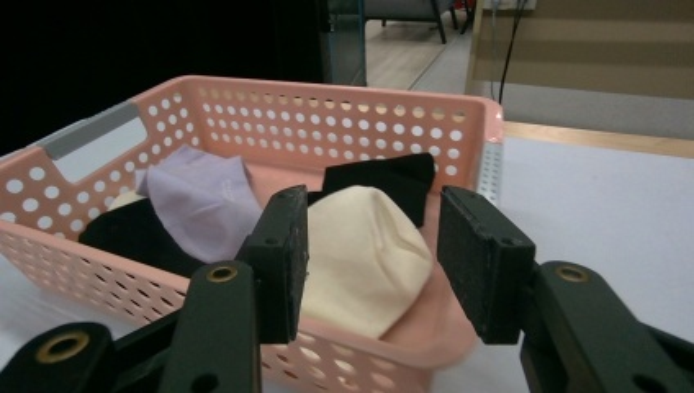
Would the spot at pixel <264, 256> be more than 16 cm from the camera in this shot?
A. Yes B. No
B.
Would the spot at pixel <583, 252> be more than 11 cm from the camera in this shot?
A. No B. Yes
B.
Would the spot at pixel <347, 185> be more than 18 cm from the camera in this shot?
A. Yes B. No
A.
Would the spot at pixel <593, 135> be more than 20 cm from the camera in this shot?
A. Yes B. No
A.
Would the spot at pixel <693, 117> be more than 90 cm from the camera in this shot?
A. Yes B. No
A.
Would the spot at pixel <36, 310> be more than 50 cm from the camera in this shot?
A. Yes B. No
B.
